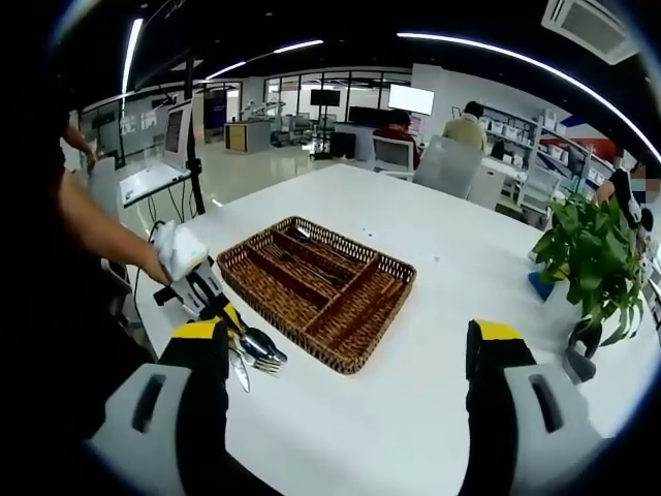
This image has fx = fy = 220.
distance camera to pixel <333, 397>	24.9 centimetres
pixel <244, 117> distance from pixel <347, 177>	538.3 centimetres
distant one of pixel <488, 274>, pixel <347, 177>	pixel <347, 177>
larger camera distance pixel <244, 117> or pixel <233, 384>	pixel <244, 117>
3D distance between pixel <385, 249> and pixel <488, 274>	33.4 centimetres
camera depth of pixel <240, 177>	322.9 centimetres
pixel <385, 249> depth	60.7 centimetres
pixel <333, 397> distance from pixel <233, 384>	14.9 centimetres
